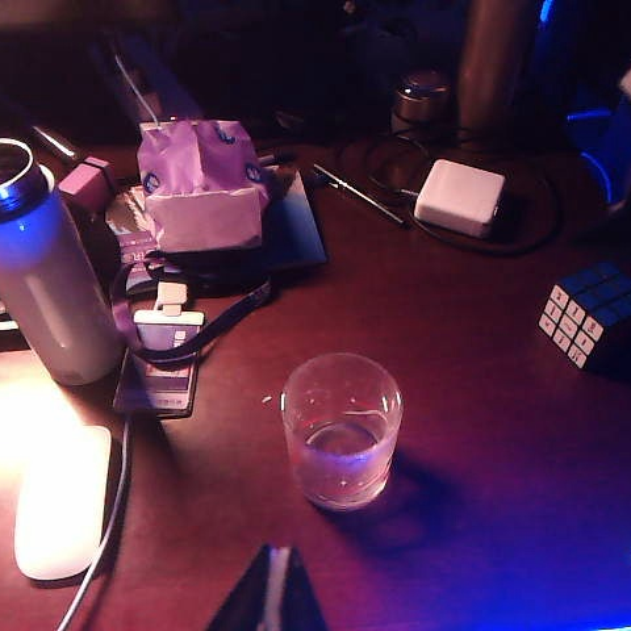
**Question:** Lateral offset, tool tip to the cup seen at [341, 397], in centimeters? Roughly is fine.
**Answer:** 1 centimeter to the right

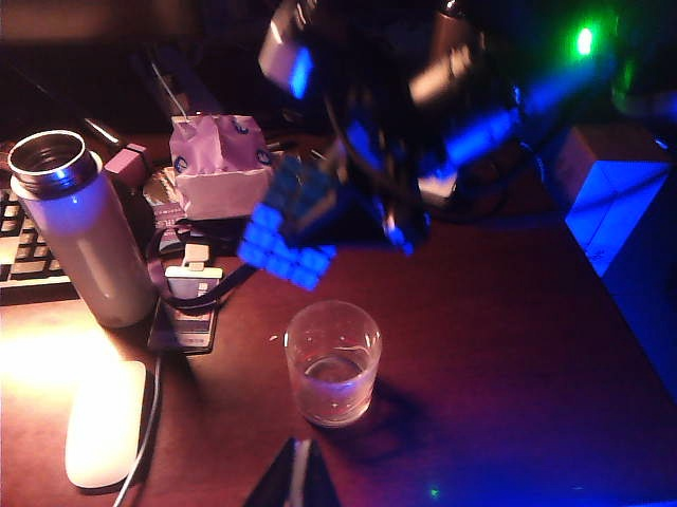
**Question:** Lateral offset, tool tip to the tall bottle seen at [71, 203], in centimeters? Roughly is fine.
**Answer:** 20 centimeters to the left

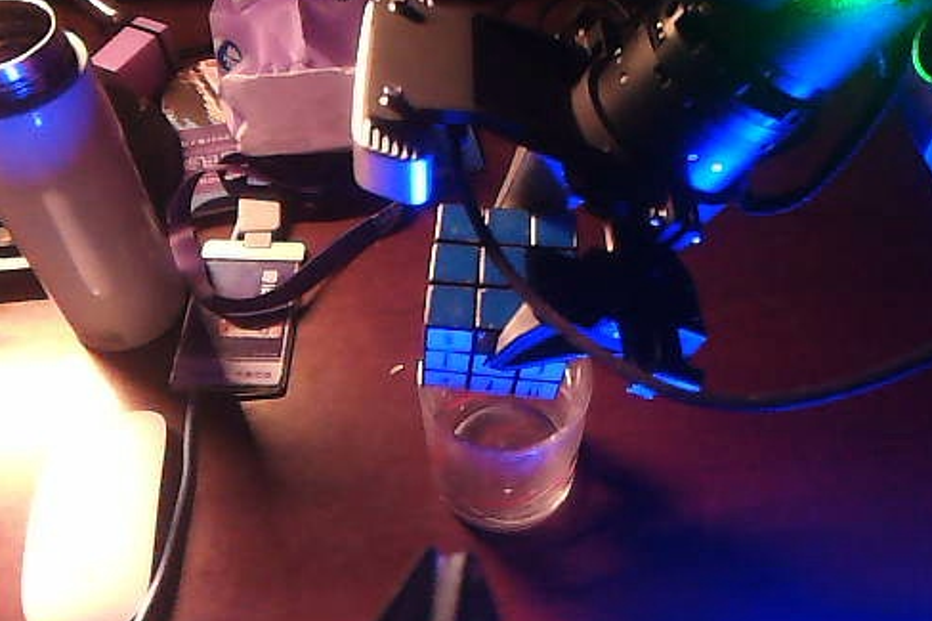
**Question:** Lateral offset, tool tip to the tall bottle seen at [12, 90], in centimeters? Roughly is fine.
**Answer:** 21 centimeters to the left

